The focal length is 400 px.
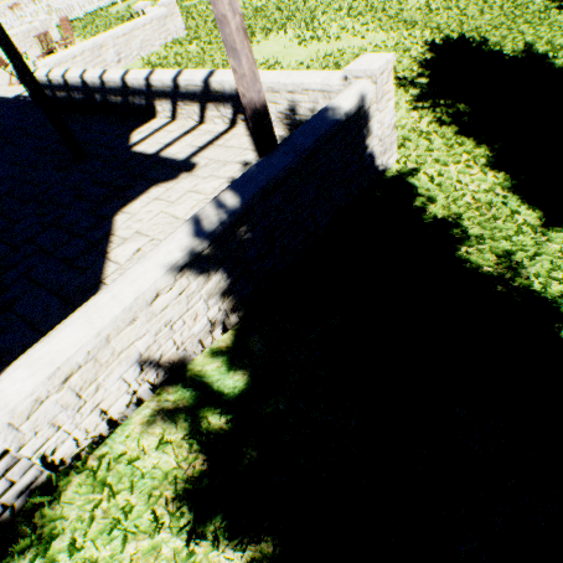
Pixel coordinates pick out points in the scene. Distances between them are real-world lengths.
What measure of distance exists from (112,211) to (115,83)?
3.92 m

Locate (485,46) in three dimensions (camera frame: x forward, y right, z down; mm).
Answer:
(8459, 4500, -5170)

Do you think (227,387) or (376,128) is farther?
(376,128)

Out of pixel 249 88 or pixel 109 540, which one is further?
pixel 249 88

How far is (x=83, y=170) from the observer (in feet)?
23.0

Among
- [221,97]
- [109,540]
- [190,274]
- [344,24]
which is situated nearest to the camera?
[109,540]

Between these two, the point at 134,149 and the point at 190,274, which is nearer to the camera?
the point at 190,274

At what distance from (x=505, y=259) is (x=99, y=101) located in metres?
8.79

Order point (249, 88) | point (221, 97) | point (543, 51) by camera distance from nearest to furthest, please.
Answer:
point (249, 88) → point (221, 97) → point (543, 51)

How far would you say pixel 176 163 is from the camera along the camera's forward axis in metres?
6.29

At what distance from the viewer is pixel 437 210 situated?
5.03m

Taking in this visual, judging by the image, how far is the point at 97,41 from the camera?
37.5 ft

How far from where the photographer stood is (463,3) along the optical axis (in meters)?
10.0

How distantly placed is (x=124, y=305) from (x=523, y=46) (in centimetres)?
964

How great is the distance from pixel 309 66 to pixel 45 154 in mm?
5885

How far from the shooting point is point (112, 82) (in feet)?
26.7

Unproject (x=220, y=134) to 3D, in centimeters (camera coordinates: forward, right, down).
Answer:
(667, -100, -245)

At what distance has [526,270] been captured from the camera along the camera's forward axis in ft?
13.9

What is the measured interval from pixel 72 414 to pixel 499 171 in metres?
5.90

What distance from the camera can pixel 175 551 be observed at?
2.46 metres

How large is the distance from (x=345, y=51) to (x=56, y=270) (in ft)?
26.8

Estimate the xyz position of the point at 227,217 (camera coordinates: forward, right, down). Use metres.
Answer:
(3.41, -0.45, -0.55)

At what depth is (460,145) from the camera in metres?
6.12
